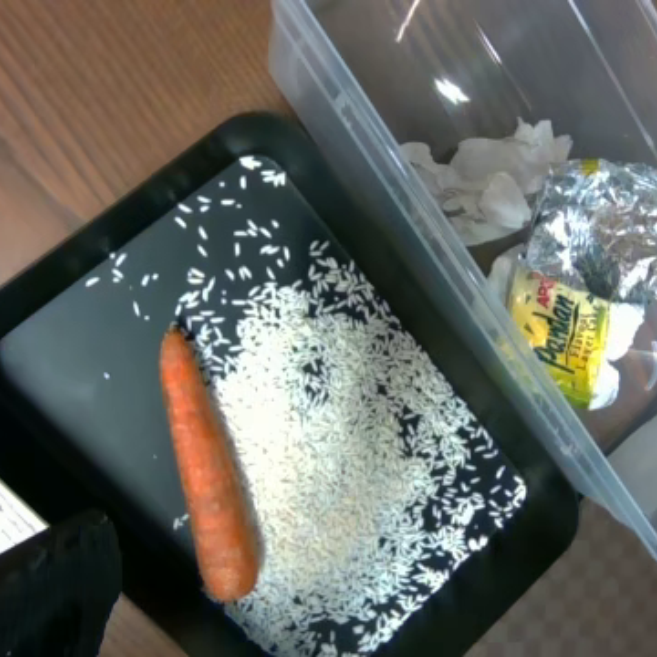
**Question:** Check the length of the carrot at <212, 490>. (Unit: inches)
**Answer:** 5.0 inches

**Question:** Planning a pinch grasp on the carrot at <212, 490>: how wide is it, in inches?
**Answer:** 0.9 inches

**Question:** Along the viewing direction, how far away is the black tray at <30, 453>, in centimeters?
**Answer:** 26.7 centimeters

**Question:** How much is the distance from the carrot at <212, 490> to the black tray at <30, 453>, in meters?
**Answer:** 0.084 meters

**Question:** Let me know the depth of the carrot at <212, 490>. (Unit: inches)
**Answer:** 10.7 inches

